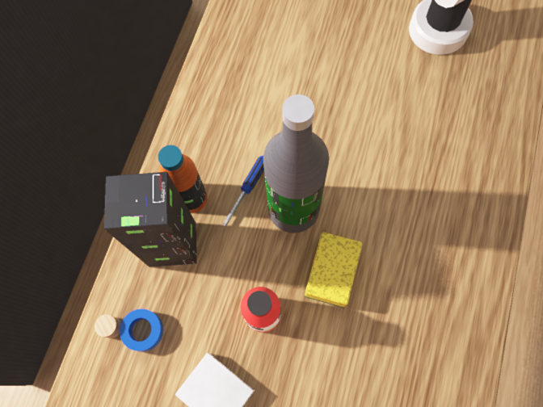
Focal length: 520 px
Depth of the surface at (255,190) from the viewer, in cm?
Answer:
79.0 cm
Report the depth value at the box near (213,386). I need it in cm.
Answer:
68.1 cm
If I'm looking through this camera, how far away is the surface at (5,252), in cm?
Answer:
109.5 cm
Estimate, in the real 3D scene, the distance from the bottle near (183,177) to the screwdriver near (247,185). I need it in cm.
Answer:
13.3 cm
